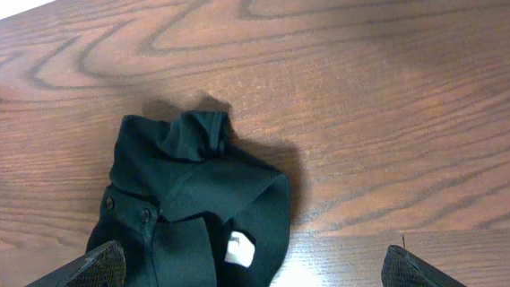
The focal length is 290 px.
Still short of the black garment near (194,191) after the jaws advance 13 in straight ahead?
no
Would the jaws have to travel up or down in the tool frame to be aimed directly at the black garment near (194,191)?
down
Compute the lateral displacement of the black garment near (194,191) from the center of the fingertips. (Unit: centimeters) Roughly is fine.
6 to the left
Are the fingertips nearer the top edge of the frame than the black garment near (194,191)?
no
